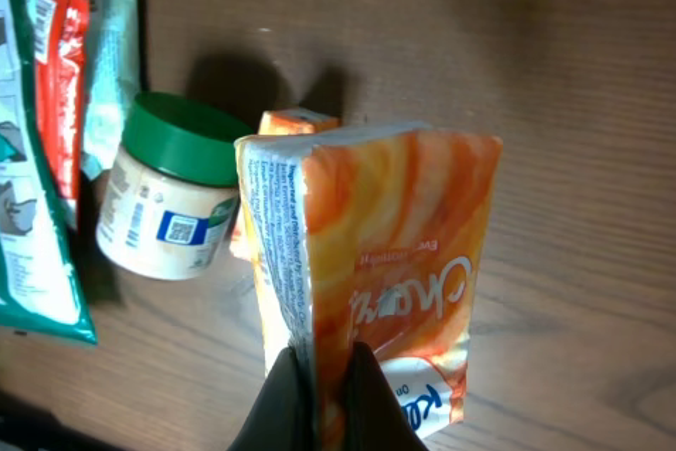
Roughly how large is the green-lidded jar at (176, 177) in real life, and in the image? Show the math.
Real size ≈ 9.5 cm
Edge pixels: (148, 275), (199, 102)
Size in pixels = √((199 − 148)² + (275 − 102)²) = 180 px
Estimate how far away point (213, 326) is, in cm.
31.2
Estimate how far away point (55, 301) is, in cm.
30.2
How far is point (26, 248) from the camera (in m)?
0.29
